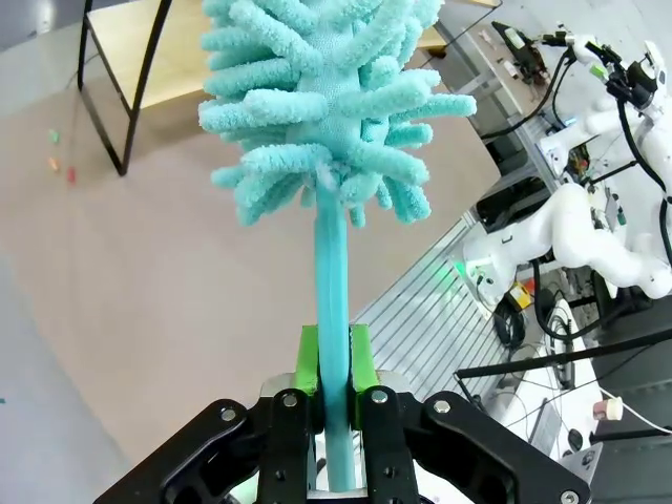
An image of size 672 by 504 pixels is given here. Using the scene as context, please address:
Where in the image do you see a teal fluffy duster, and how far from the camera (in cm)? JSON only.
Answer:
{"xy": [327, 105], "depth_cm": 9.9}

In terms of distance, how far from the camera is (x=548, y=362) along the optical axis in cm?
63.3

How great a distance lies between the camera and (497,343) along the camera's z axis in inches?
43.40

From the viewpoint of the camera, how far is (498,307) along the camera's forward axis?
1134mm

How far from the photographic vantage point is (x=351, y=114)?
10.0 cm

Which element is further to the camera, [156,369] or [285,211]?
[285,211]

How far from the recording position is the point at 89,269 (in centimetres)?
44.7

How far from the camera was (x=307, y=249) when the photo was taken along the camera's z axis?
2.139 ft

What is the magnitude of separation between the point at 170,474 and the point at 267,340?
1.641ft

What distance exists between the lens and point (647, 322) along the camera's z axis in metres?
2.48

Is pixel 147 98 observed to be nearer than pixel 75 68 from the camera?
Yes

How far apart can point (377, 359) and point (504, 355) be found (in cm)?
52.0

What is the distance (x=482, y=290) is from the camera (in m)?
1.08

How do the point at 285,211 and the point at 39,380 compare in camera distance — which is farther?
the point at 285,211

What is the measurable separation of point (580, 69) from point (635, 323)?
224.3 cm

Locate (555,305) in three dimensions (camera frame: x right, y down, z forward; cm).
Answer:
(78.4, 16.9, 119.8)

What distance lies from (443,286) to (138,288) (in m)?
0.79

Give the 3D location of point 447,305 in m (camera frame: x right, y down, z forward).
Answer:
(0.309, 0.131, 1.018)
